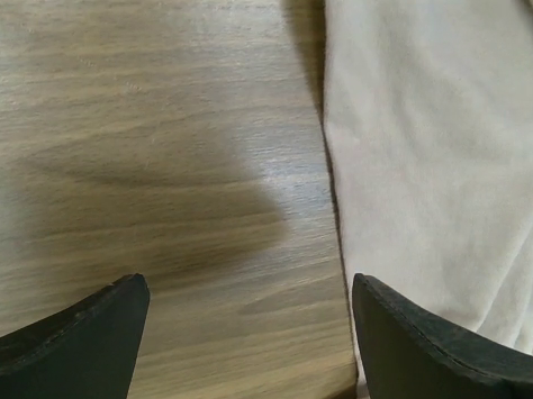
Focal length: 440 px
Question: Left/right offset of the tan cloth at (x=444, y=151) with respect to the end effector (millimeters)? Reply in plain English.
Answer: The TCP must translate sideways to align with the tan cloth at (x=444, y=151), by 81 millimeters right.

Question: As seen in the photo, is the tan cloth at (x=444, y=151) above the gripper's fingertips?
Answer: Yes.

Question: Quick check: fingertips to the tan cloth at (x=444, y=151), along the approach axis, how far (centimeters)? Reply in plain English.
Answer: Along where the gripper points, the separation between its tips and the tan cloth at (x=444, y=151) is 6.1 centimeters.

